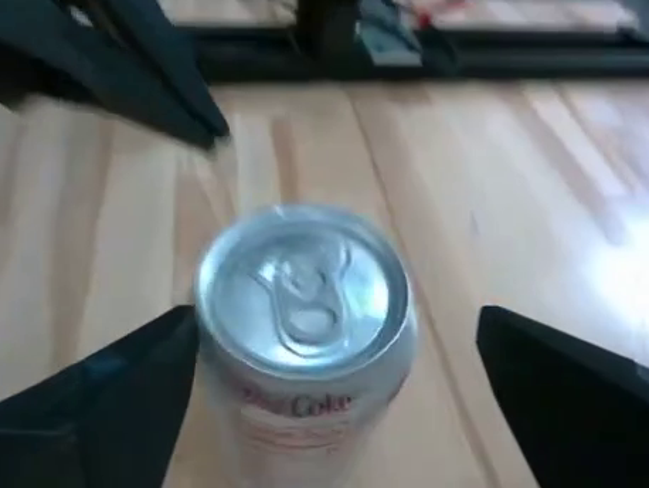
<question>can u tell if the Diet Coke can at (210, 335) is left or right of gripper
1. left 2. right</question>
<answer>1.</answer>
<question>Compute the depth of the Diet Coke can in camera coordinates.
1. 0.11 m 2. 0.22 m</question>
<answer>1.</answer>
